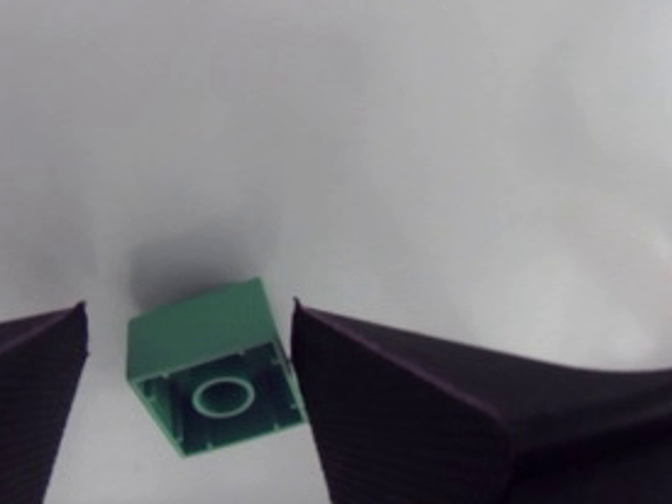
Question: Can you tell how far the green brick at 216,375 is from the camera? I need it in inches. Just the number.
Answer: 4.3

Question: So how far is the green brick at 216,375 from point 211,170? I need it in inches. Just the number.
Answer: 1.6

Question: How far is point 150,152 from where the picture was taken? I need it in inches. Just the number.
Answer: 4.0

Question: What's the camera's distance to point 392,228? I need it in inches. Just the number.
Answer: 5.1

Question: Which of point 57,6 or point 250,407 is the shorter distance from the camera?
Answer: point 57,6

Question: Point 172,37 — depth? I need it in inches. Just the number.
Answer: 3.6

